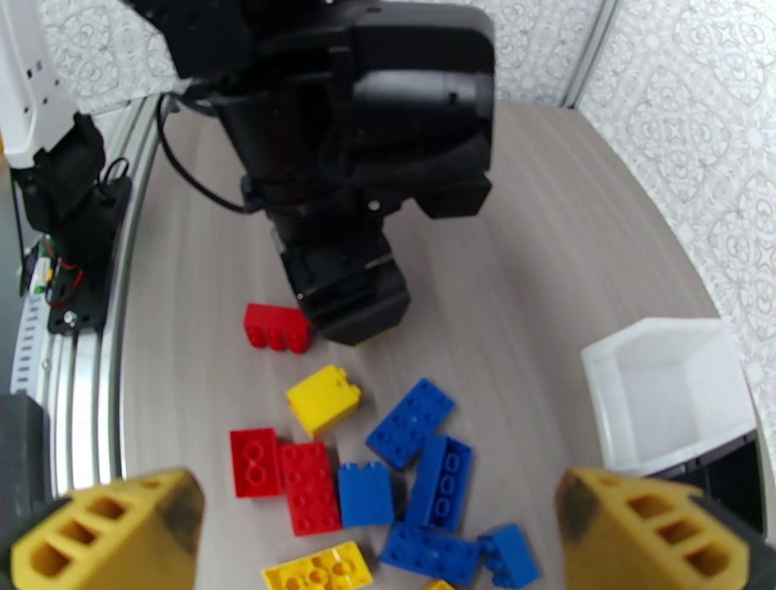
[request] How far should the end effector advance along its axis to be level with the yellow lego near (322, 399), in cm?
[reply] 14.4 centimetres more.
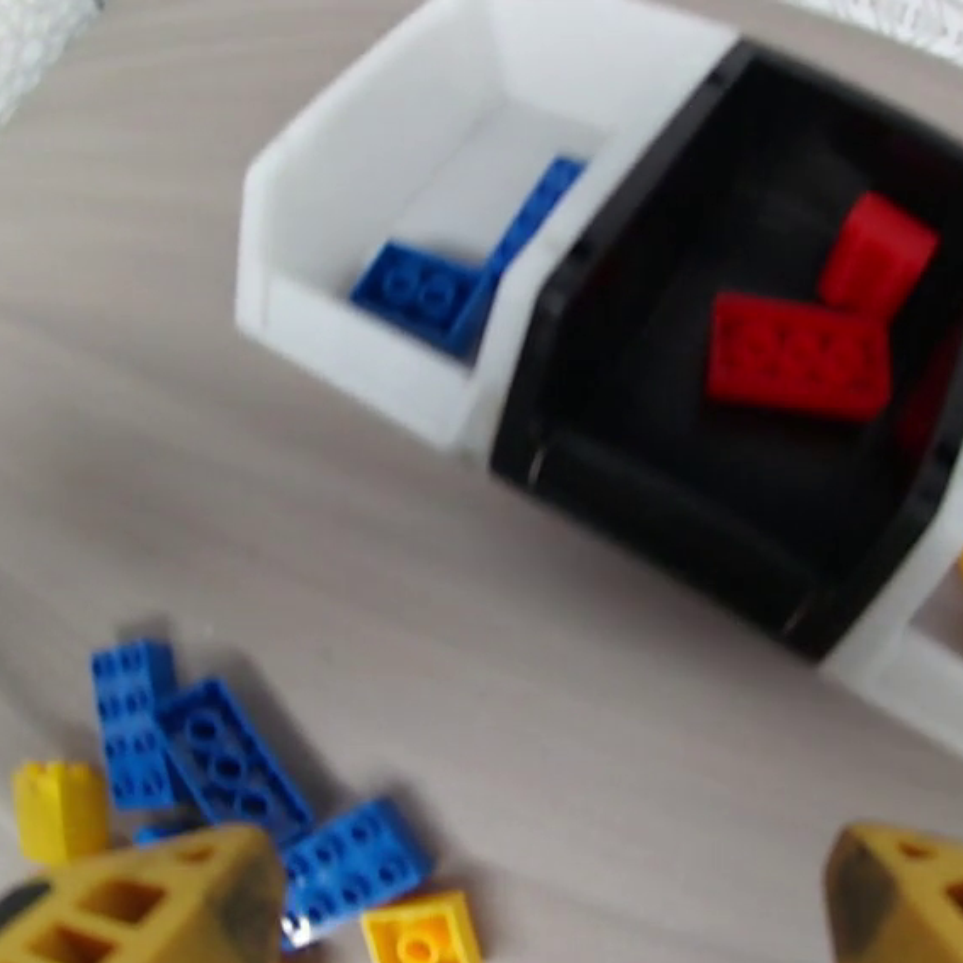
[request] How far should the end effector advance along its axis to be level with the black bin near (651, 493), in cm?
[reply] 12.6 centimetres more.
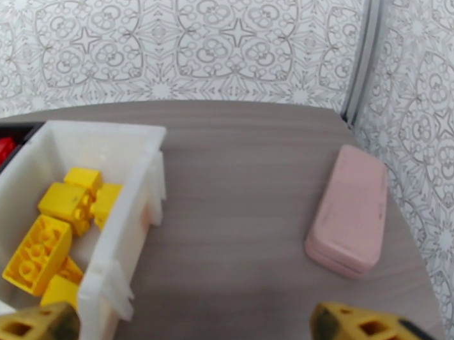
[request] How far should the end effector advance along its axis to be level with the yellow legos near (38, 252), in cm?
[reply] 7.4 centimetres more.
